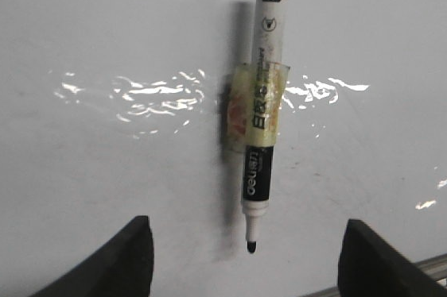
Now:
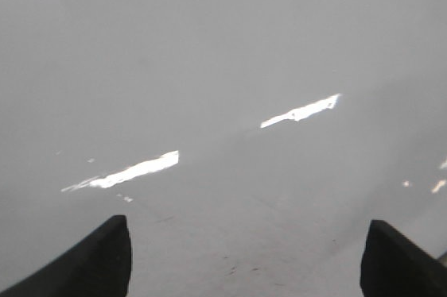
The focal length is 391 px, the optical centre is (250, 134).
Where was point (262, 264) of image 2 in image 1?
[325, 171]
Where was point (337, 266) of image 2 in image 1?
[396, 206]
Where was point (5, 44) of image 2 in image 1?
out of view
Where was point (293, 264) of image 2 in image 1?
[355, 186]
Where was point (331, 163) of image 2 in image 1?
[432, 91]
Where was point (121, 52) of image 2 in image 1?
out of view
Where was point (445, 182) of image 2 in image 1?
out of view
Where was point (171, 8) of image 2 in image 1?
out of view
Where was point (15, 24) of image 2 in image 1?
out of view
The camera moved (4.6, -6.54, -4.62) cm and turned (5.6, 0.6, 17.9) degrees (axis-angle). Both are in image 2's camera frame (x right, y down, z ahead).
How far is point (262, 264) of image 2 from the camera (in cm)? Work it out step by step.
Match in image 1: (325, 171)
Lens distortion: small
With the camera's turn undone = (325, 171) rotated by (-5.6, -0.6, -17.9) degrees = (335, 185)
Shift in y = 185 - 264 = -79 px
Pixels from centre = 185 - 134 = 51 px
Depth = (focal length * move down - pixels from centre * move ahead) / shift = (391 * (-6.54) - 51 * (-4.62)) / (-79) = (-2557.14 - (-235.62)) / (-79) = -2321.52 / (-79) = 29.4 cm
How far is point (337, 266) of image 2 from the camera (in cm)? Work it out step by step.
Match in image 1: (396, 206)
Lens distortion: small
With the camera's turn undone = (396, 206) rotated by (-5.6, -0.6, -17.9) degrees = (415, 196)
Shift in x = 415 - 337 = 78 px
Pixels from centre = 415 - 250 = 165 px
Depth = (focal length * move right - pixels from centre * move ahead) / shift = (391 * 4.6 - 165 * (-4.62)) / 78 = (1798.6 - (-762.3)) / 78 = 2560.9 / 78 = 32.8 cm
